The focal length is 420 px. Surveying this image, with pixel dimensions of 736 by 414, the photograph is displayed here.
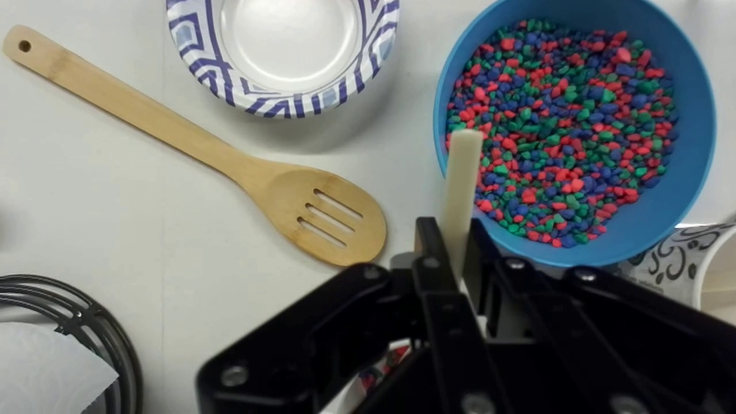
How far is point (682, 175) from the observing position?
0.27 m

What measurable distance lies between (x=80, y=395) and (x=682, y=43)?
41.3 cm

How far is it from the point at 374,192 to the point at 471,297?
6.89 inches

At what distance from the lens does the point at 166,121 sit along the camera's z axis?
0.30 meters

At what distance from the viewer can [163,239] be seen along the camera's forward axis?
0.30m

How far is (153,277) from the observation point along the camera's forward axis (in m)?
0.30

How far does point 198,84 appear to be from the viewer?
30.4cm

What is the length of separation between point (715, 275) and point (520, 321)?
224 mm

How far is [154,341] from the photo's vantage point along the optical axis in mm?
304

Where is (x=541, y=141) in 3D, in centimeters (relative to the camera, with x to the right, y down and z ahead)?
(11.8, -4.7, 29.3)

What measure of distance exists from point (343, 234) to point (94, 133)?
0.19 meters

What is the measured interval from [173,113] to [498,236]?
0.24 metres

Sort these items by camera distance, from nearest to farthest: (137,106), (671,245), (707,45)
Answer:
(671,245)
(137,106)
(707,45)

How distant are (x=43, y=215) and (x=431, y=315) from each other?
0.32 meters

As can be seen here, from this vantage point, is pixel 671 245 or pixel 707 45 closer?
pixel 671 245

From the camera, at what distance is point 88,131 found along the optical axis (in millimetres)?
299

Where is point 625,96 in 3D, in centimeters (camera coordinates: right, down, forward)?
(16.8, -7.4, 27.8)

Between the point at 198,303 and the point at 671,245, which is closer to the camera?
the point at 671,245

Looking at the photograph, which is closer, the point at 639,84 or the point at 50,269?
the point at 639,84

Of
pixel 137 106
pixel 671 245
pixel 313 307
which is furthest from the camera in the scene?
pixel 137 106

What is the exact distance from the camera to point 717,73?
329 mm

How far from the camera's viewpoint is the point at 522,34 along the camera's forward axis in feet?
0.90

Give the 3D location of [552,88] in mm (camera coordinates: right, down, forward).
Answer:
(124, -82, 289)
